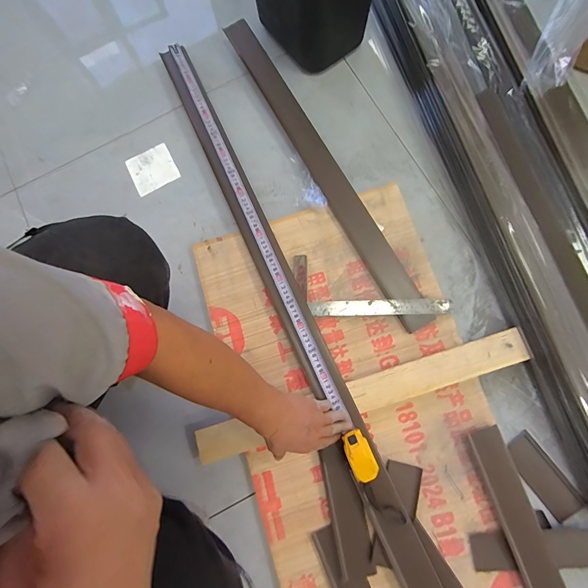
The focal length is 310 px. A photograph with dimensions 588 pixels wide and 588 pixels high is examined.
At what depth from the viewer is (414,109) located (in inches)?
26.19

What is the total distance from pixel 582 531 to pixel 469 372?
0.975 ft

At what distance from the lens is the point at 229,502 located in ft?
1.864

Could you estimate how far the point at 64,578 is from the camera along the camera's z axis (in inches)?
5.64

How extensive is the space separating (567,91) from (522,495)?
0.849m

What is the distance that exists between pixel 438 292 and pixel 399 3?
2.050 ft

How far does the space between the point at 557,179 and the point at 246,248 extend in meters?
0.630

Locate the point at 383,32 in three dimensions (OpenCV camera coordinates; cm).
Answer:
(19.5, -57.2, 68.7)

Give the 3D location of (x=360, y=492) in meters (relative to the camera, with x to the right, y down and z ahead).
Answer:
(0.114, 0.342, 0.541)

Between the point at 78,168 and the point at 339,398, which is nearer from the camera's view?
the point at 339,398

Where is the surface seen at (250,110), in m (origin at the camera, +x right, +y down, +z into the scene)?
(-0.099, -0.423, 0.726)

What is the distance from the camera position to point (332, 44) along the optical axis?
667 mm

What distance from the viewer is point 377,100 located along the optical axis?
0.693 meters

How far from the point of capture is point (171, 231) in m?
0.682

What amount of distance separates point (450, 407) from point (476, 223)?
0.357m

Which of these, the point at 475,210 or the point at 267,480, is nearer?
the point at 267,480

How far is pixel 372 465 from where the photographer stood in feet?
1.595

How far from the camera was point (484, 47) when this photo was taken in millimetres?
687

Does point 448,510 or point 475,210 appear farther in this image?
point 475,210

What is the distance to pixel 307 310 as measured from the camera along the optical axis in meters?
0.604

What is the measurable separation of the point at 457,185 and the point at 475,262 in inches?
6.25
